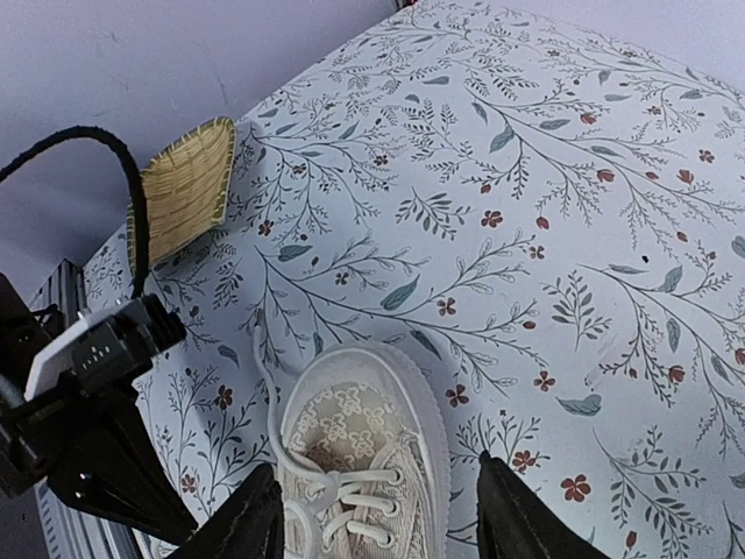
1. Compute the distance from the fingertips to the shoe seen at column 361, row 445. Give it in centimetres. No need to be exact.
12
